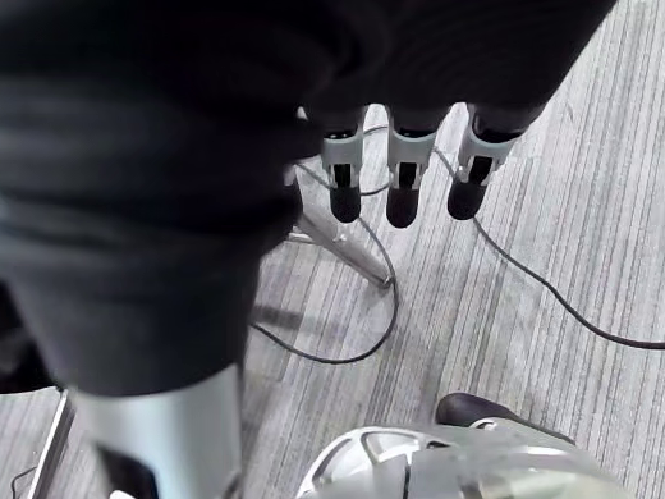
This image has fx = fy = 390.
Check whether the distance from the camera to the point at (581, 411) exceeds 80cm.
No.
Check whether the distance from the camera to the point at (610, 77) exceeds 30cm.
Yes.
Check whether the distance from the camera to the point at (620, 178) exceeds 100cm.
No.
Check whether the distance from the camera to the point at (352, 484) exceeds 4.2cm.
Yes.
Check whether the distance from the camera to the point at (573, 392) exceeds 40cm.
Yes.
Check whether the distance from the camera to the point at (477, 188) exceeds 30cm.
No.
